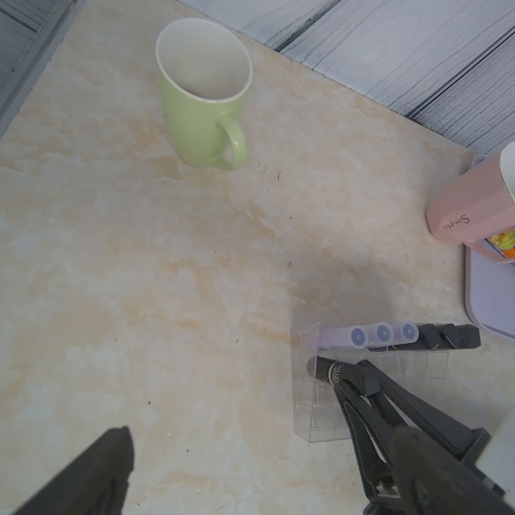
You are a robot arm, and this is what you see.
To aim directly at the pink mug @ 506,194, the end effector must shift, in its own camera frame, up.
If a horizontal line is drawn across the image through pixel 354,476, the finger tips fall above it.
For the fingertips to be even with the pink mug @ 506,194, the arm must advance 233 millimetres.
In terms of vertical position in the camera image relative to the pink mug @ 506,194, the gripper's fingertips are further down.
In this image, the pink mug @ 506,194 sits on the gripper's right.
